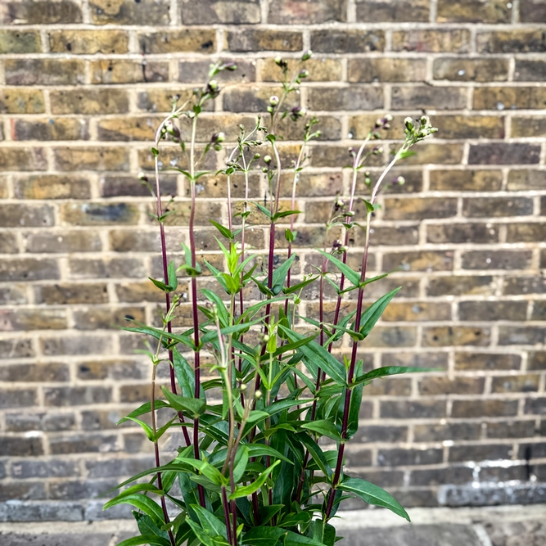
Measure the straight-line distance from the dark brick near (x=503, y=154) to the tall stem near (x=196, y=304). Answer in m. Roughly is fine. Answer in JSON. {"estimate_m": 1.1}
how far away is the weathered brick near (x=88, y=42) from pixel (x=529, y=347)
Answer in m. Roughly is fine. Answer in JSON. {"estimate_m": 1.5}
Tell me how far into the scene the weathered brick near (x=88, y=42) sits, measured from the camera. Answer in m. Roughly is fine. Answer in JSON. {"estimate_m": 2.0}
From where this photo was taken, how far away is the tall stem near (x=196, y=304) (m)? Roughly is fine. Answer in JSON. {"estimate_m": 1.4}
